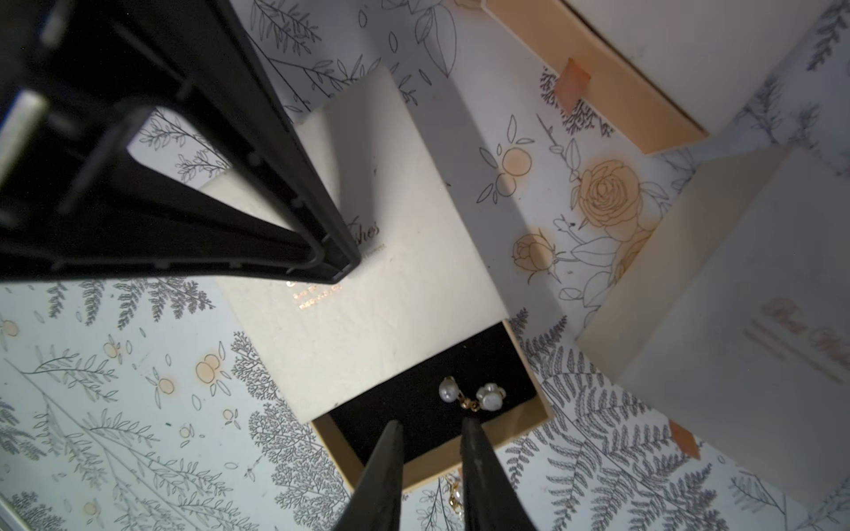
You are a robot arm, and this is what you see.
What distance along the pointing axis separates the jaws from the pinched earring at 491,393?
About 27 millimetres.
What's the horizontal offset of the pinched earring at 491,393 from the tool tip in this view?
It comes to 25 millimetres to the right.
